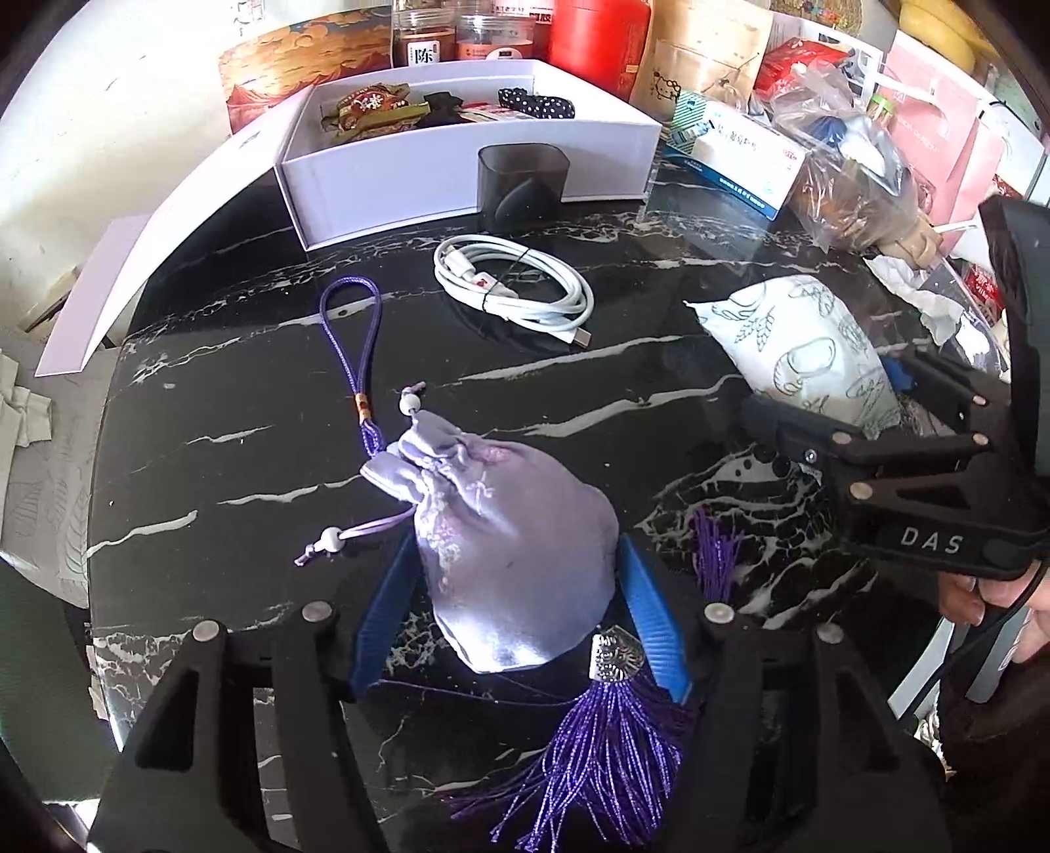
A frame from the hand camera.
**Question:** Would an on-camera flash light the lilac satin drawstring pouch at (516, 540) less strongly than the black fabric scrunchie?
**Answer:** no

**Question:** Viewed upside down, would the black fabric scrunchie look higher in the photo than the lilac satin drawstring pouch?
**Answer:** no

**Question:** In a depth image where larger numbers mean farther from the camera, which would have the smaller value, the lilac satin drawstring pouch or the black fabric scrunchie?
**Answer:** the lilac satin drawstring pouch

